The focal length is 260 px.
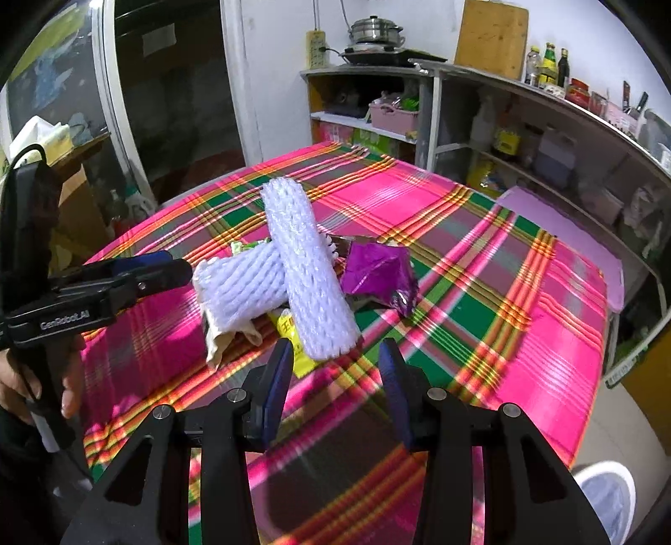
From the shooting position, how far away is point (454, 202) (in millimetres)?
319

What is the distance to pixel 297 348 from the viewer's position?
0.553 ft

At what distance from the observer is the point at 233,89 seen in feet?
3.171

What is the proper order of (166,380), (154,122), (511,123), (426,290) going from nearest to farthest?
(166,380) < (426,290) < (511,123) < (154,122)

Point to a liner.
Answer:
(608, 491)

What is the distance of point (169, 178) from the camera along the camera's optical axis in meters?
1.900

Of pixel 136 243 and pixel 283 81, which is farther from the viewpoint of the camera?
pixel 283 81

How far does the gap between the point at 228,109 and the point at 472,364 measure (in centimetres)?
306.8

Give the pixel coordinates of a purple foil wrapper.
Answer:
(380,273)

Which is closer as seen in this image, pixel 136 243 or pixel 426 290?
pixel 426 290

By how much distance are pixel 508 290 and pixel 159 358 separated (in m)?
0.324

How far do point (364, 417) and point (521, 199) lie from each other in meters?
0.920

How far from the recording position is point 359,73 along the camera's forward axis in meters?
0.785

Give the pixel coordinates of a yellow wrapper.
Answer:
(294, 336)

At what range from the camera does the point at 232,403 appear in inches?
2.79

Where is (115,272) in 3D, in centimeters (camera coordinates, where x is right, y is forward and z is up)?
(-18.0, 15.7, 0.8)

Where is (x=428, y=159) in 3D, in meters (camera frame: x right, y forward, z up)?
(0.343, 0.814, 0.443)

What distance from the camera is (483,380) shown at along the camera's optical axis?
0.154 metres

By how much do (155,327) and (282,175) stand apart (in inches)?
12.06

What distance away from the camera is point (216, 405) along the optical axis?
69mm
